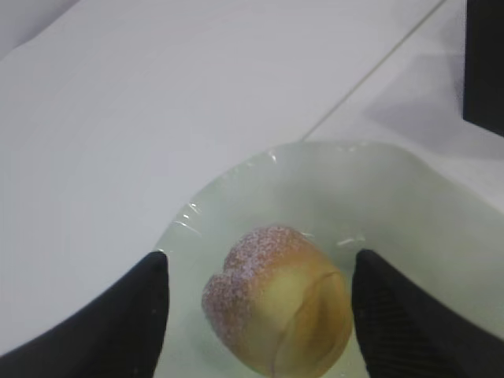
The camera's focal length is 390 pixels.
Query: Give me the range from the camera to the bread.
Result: Roughly 4.6 in.
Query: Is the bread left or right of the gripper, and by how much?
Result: Approximately 0.2 in to the right.
